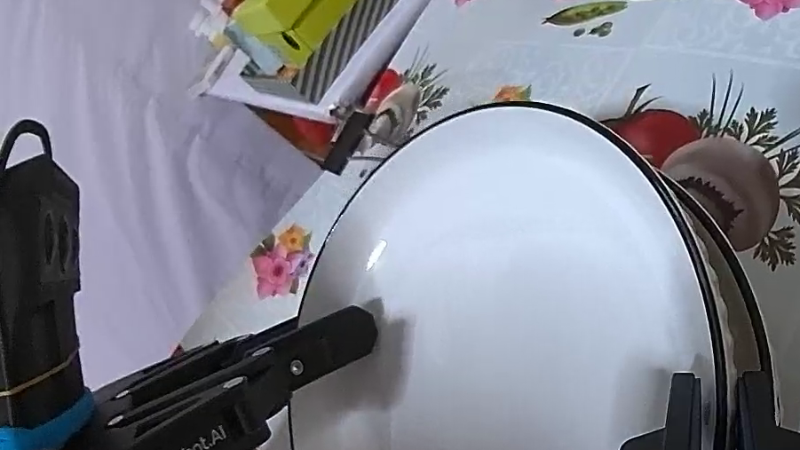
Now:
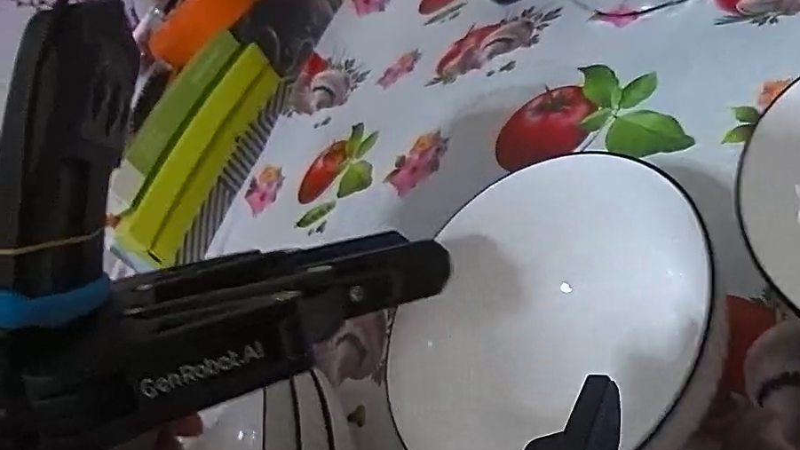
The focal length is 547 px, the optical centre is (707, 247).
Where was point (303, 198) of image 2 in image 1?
out of view
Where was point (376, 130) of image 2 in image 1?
out of view
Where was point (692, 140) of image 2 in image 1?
out of view
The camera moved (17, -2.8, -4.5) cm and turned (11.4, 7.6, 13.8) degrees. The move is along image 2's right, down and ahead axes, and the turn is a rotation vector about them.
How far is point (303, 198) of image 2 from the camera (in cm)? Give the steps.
Match in image 1: out of view, so can't triangulate
Depth ≈ 36.8 cm
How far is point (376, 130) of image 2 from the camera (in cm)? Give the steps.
Match in image 1: out of view, so can't triangulate
Depth ≈ 37.9 cm
